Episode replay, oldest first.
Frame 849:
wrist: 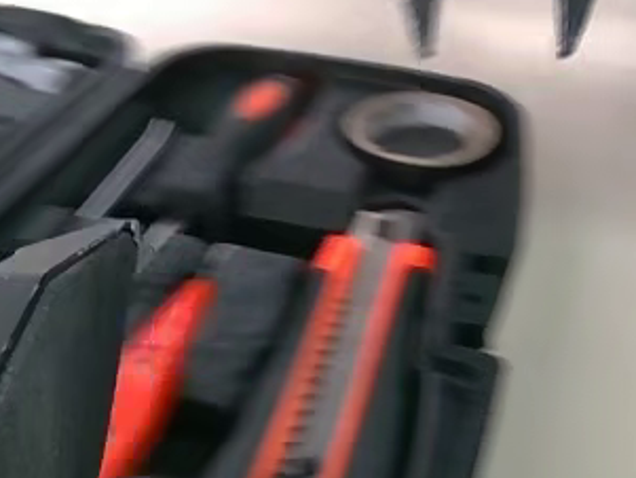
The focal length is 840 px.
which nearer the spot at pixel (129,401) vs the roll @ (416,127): the spot at pixel (129,401)
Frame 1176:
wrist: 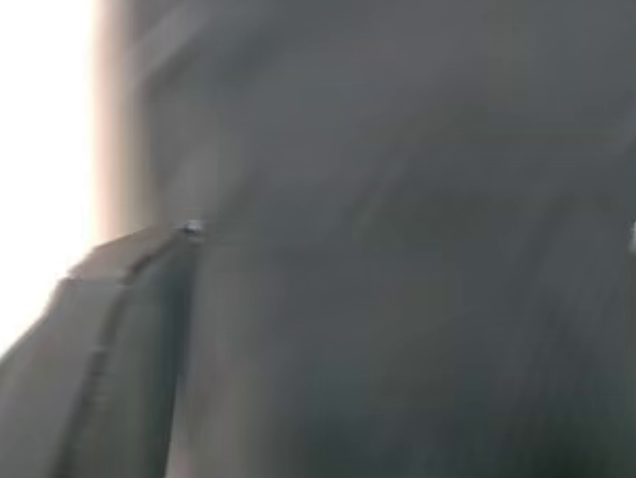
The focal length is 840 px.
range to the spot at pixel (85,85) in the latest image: 24.7 centimetres
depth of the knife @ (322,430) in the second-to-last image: 17.7 centimetres
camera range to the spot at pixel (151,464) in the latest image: 7.9 centimetres
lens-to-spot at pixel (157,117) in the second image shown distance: 20.3 centimetres
